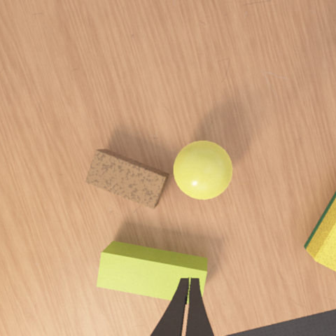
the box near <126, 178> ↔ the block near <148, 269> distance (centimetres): 9
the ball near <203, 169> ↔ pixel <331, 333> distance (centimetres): 106
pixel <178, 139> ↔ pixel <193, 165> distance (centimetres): 6
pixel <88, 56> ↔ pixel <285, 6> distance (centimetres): 21
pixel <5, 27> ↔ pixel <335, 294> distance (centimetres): 45
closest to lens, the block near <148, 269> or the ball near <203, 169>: ball
